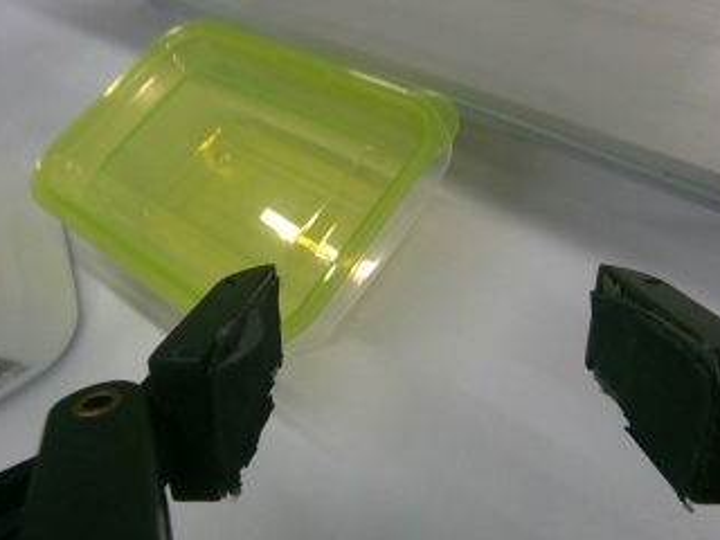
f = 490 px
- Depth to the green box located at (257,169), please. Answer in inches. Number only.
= 9.7
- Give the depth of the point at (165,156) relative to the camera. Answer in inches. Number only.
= 9.5
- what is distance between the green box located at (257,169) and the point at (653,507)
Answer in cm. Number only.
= 21.4
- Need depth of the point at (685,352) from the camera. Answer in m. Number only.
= 0.069
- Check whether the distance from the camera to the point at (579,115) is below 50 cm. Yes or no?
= yes
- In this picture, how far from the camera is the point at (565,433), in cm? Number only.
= 16.3
